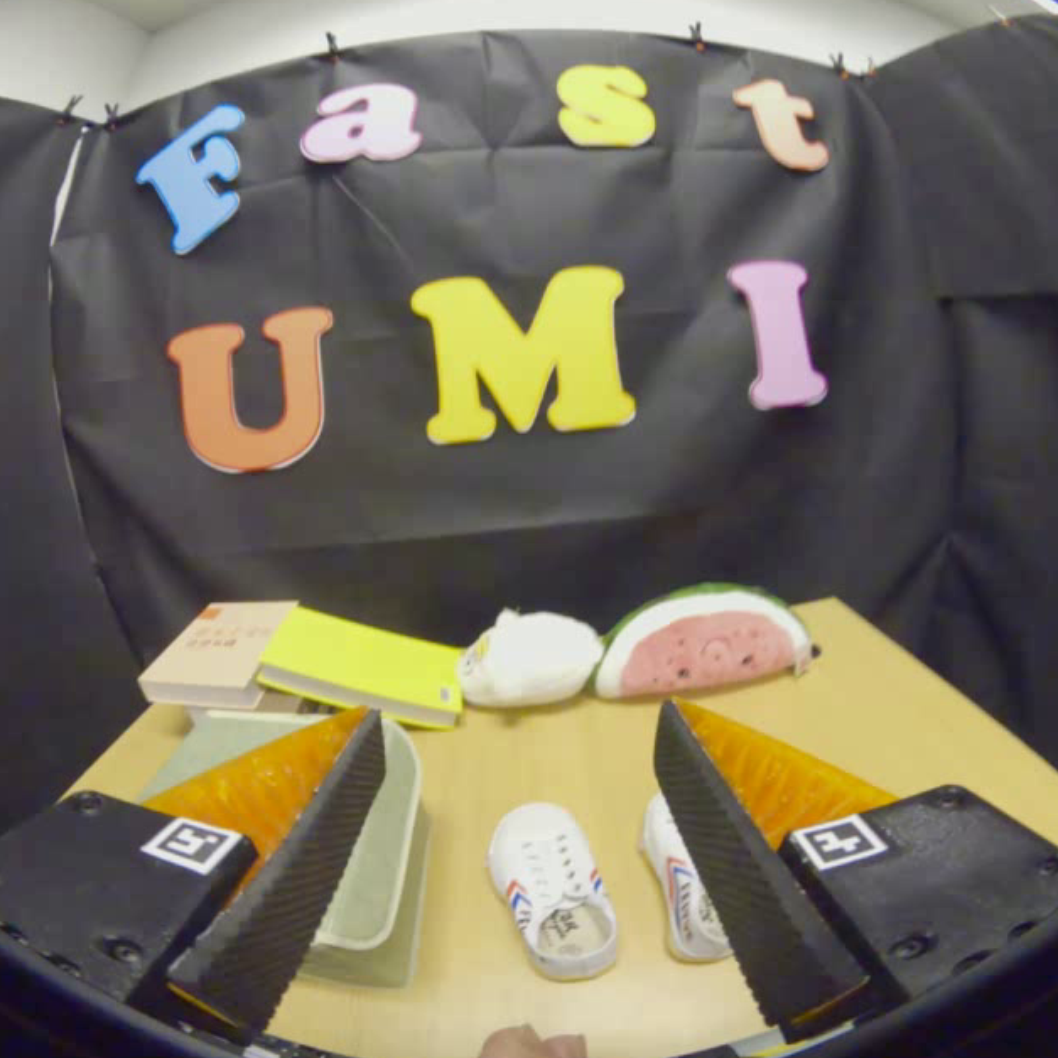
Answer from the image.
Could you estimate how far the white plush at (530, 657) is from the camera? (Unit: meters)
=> 0.625 m
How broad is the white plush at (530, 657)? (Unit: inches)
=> 6.9 in
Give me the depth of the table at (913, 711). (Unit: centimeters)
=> 46.9 cm
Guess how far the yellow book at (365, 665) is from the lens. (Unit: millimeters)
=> 618 mm
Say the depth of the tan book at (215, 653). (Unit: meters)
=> 0.565 m
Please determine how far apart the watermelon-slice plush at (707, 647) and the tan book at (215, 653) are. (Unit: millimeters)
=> 608 mm
